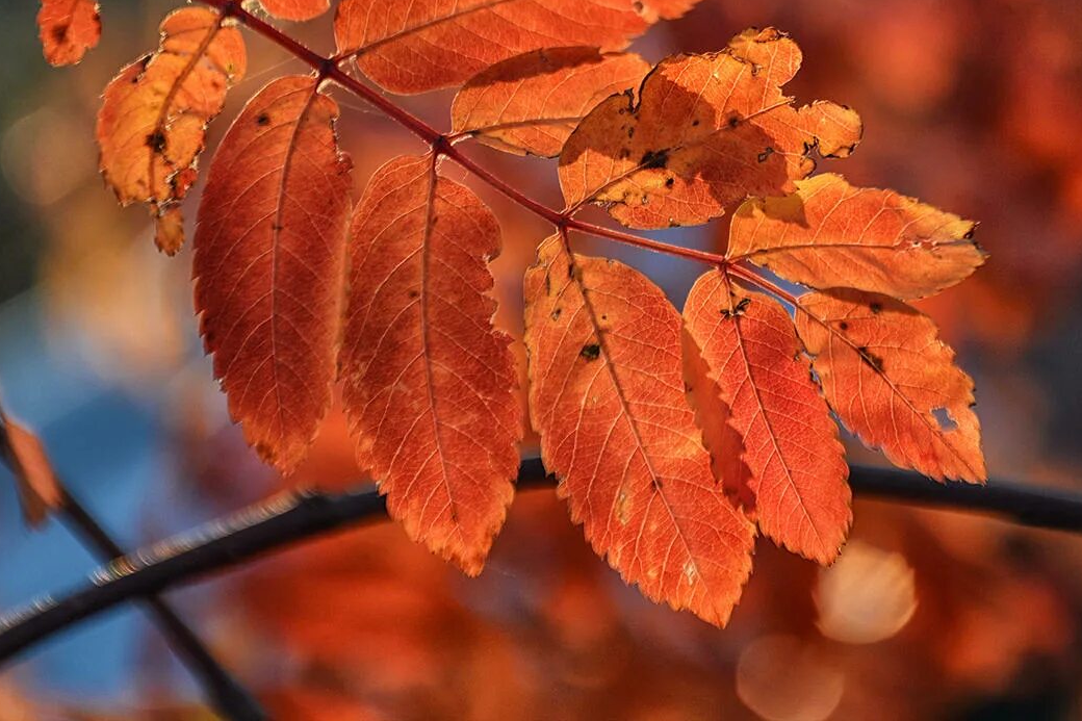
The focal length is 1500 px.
| the orange leaflet located at (429, 361) longest visible dimension (cm) | 4.8 |
| grip width for the orange leaflet located at (429, 361) (cm) | 2.0 |
| the orange leaflet located at (429, 361) range from camera (cm) | 17.4 |
